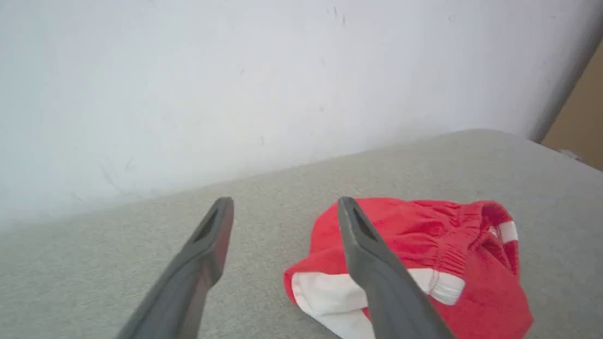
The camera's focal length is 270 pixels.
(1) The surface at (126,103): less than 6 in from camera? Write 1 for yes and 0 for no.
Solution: 0
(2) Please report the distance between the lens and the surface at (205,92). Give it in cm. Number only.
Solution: 43.5
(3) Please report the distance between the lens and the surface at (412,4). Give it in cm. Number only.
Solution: 50.4
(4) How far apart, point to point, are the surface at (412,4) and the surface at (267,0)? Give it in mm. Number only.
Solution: 278
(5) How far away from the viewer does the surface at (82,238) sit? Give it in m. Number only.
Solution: 0.276
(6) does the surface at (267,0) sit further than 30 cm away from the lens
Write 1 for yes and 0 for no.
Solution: 1
